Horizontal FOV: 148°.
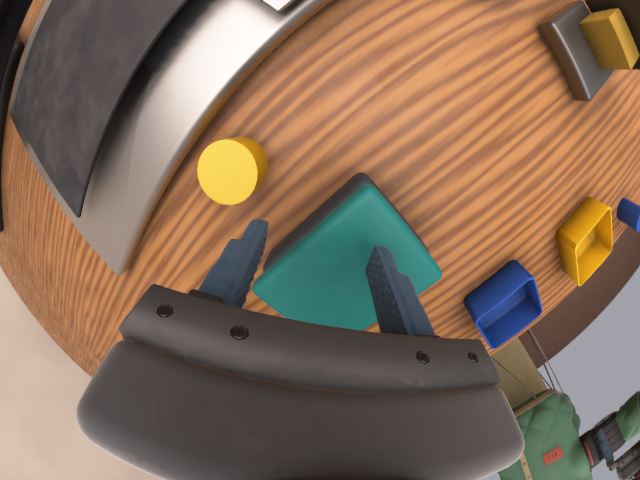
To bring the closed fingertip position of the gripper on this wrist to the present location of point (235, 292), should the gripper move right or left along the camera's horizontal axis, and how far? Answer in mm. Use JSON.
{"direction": "left", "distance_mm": 30}

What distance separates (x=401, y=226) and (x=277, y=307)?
0.394 feet

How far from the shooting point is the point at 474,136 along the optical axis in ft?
0.628

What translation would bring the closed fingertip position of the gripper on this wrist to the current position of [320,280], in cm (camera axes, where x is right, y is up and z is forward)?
(0.1, -2.7, 3.5)

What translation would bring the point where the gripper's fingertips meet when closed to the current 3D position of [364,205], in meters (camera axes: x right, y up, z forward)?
(0.029, 0.027, 0.007)

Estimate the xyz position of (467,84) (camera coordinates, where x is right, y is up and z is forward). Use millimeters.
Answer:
(137, 144, 170)

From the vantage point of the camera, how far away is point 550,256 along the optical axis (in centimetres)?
23.9

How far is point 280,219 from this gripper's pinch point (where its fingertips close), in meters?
0.102

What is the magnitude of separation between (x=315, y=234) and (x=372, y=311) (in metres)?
0.083

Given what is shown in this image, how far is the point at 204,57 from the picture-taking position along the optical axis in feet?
0.507

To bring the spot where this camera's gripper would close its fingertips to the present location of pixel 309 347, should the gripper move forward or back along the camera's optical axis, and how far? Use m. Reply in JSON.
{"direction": "back", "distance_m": 0.095}

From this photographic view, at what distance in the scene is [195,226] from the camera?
0.253 meters

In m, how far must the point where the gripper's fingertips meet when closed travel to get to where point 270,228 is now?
0.109

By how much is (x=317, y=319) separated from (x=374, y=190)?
0.118m

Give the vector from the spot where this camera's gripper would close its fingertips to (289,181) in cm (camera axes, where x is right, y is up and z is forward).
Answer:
(-2.8, 5.9, 7.3)

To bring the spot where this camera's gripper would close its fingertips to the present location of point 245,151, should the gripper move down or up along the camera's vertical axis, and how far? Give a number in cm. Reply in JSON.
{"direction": "up", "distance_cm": 7.4}

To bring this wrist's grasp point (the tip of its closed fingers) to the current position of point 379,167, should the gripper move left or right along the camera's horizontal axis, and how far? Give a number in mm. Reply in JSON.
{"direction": "right", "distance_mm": 54}

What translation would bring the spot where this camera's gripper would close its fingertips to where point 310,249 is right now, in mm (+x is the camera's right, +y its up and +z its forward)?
(-6, -2, 24)

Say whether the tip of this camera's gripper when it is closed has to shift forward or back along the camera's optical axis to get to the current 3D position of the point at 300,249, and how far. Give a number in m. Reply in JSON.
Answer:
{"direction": "forward", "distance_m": 0.026}

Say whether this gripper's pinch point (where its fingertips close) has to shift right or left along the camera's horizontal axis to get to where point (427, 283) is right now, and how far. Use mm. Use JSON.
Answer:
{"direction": "right", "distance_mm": 86}
